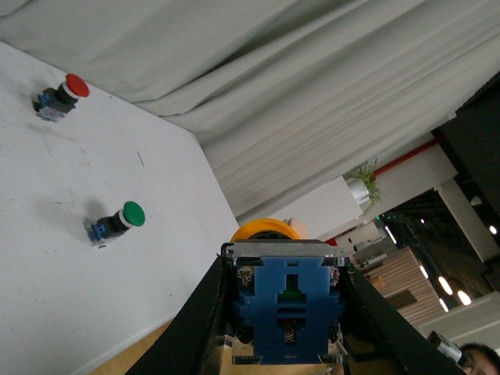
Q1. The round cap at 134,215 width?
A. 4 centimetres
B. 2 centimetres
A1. A. 4 centimetres

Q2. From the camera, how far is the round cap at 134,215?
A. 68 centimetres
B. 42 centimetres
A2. B. 42 centimetres

